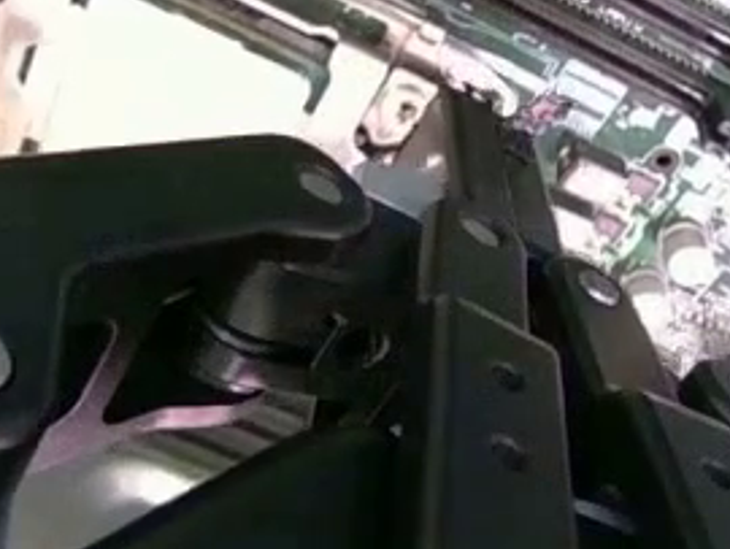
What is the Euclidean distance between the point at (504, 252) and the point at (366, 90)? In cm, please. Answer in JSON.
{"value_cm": 6.3}
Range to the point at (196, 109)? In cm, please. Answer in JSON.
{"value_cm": 17.8}
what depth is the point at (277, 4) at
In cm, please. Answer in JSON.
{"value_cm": 17.0}
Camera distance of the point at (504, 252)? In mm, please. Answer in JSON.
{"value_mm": 119}
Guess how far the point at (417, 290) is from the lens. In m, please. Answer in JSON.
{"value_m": 0.109}
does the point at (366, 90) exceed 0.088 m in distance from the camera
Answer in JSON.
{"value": true}
